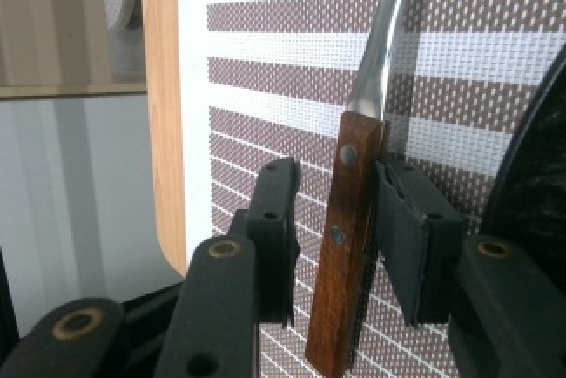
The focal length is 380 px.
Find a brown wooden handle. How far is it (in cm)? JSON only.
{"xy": [347, 234], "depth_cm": 10.1}
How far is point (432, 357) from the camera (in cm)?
11.3
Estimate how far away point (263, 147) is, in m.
0.16
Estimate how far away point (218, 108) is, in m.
0.18
